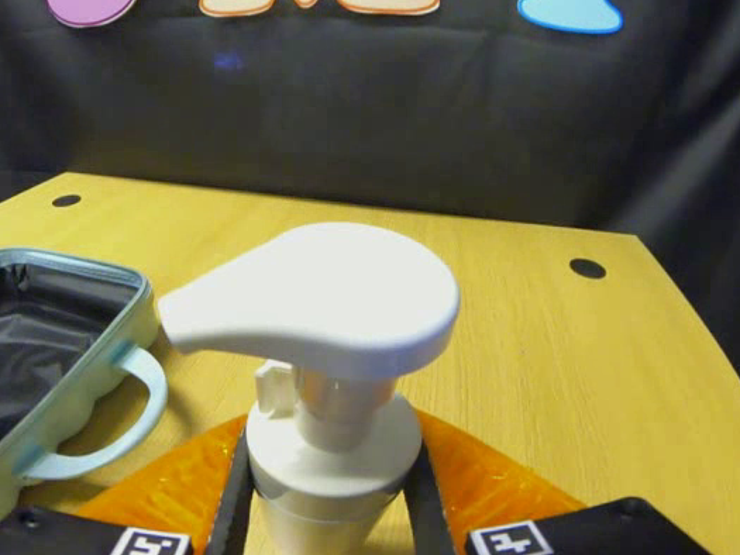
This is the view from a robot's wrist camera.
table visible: YES
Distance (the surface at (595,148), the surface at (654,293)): 30 cm
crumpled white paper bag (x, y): not found
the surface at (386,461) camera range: 11 cm
